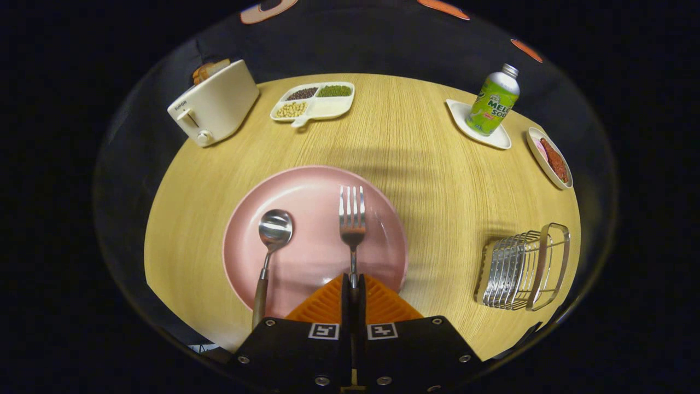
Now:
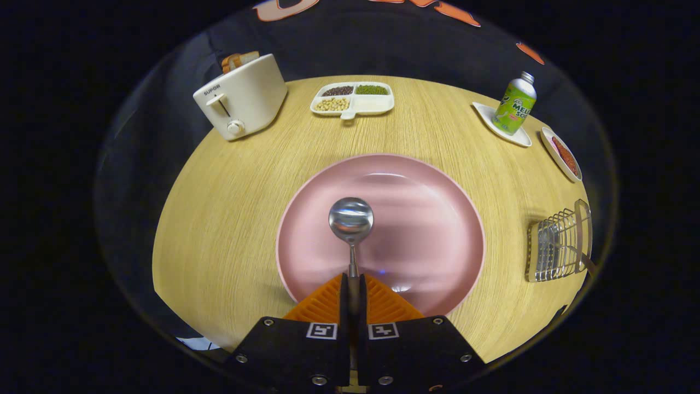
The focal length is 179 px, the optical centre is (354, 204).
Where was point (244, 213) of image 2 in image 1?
[209, 217]
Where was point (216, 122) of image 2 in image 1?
[189, 132]
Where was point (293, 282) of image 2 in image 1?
[239, 281]
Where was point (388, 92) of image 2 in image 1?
[350, 92]
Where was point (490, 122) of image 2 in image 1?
[463, 121]
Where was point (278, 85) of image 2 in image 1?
[247, 91]
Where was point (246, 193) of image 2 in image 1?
[211, 199]
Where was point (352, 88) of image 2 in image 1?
[316, 90]
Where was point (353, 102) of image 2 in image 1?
[310, 106]
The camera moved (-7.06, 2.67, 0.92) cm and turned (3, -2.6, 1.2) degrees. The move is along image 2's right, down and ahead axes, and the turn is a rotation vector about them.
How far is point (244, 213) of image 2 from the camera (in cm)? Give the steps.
Same point in image 1: (209, 217)
Lens distortion: too large to triangulate
Depth by eye ≈ 22.0 cm
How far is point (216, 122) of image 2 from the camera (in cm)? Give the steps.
Same point in image 1: (189, 132)
Lens distortion: too large to triangulate
Depth by eye ≈ 22.8 cm
